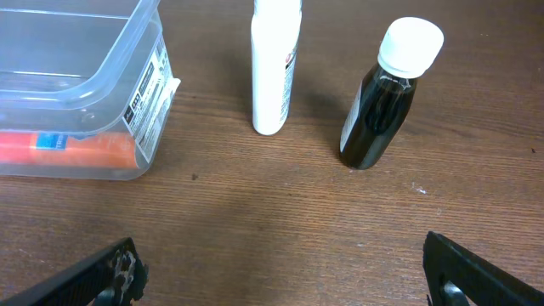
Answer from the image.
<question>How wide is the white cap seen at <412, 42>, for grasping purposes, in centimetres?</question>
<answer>approx. 3.0 centimetres</answer>
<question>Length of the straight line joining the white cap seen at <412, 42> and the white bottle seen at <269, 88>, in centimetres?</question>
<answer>approx. 9.6 centimetres</answer>
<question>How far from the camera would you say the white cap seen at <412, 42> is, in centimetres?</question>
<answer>approx. 14.9 centimetres</answer>
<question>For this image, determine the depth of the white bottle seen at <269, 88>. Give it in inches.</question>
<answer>approx. 8.0 inches</answer>
